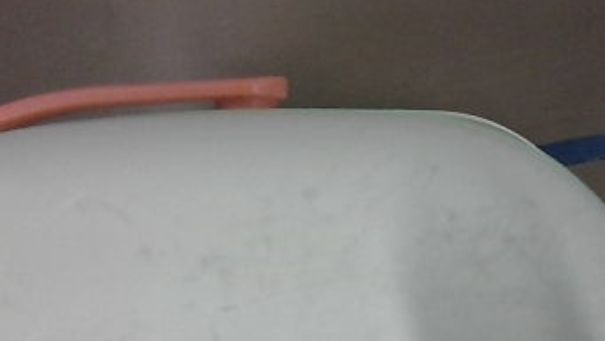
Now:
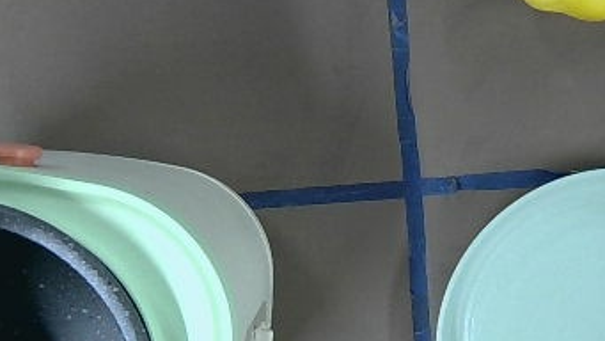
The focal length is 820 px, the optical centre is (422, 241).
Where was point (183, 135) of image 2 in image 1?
[441, 74]
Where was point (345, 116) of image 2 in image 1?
out of view
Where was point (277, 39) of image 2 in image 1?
out of view
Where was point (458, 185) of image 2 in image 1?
out of view
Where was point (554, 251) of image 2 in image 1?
out of view
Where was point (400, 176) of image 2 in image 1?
out of view
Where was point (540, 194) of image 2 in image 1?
out of view
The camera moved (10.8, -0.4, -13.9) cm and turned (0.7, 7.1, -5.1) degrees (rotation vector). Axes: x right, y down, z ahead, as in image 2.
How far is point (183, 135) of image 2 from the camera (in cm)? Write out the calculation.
In image 1: (441, 74)
Lens distortion: small
With the camera's turn undone = (441, 74) rotated by (-0.7, -7.1, 5.1) degrees = (354, 82)
Disparity in x = 354 - 183 = 171 px
Pixels from centre = 354 - 422 = -68 px
Depth = (focal length × move right - pixels from centre × move ahead) / disparity = (820 × 10.8 - (-68) × (-13.9)) / 171 = (8856 - 945.2) / 171 = 7910.8 / 171 = 46.3 cm
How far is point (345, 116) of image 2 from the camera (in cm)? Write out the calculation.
In image 1: out of view, so can't triangulate
Depth ≈ 46.3 cm
